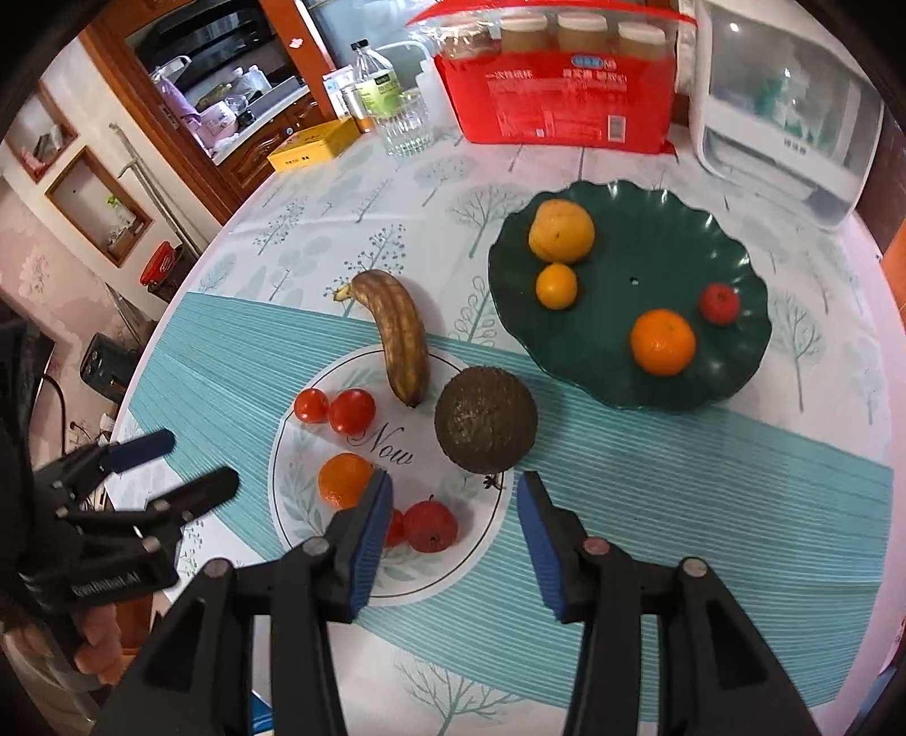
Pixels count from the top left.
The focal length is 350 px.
Which side of the green plate seen at 658,251 do I nudge, right or left, so it ends up farther from the middle of the image? -> Left
After turning the picture upside down, would the banana end up nearer the bottom edge than the avocado? -> Yes
If the two objects were slid sideways until they lined up along the camera's line of sight, which would be blocked from view, the avocado or the banana? -> The banana
Would a stick that only spans the distance from the camera to the banana be long enough to touch the avocado from the camera? -> Yes
